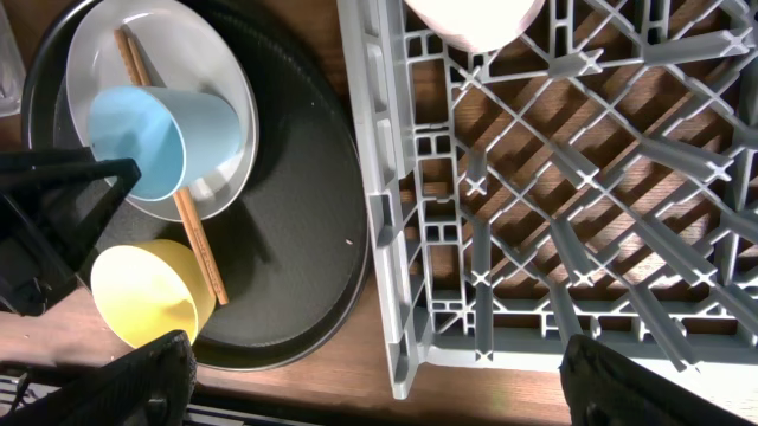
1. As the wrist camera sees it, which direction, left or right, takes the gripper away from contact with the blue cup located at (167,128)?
right
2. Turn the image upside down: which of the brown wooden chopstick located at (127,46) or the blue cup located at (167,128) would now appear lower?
the brown wooden chopstick
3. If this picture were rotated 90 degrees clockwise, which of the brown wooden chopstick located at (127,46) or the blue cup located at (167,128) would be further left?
the blue cup
